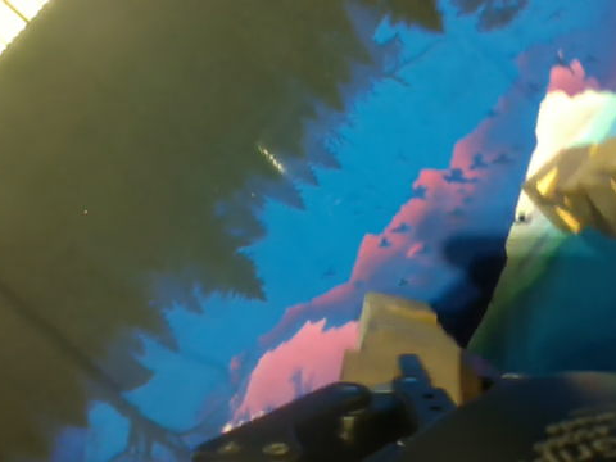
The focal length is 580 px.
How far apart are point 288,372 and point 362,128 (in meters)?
0.23

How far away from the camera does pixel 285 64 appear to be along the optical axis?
510 mm

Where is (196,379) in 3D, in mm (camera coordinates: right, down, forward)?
(-100, 134, 533)

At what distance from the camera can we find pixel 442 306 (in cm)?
51.7

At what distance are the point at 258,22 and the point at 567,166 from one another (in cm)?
28.4

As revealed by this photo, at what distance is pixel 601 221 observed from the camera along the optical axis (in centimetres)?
37.7

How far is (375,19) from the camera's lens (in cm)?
50.3

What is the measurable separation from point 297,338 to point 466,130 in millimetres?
240

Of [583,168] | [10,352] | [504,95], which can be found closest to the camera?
[583,168]

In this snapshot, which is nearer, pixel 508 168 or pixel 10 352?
pixel 508 168

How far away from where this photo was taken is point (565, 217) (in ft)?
1.50

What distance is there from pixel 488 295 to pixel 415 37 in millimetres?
237

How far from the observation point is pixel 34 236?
533mm

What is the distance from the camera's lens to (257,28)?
1.672 ft

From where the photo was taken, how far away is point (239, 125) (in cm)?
51.6

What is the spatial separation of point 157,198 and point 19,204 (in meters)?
0.12

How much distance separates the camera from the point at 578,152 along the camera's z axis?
0.43 metres

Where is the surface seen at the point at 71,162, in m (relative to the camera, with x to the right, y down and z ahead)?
(-0.208, -0.060, 0.526)

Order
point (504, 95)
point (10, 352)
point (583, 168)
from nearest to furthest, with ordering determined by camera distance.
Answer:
point (583, 168) → point (504, 95) → point (10, 352)

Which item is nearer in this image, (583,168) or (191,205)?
(583,168)

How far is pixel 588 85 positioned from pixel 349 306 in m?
0.29

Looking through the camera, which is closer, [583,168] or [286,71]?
[583,168]

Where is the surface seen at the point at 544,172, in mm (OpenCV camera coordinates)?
(198, -49, 475)
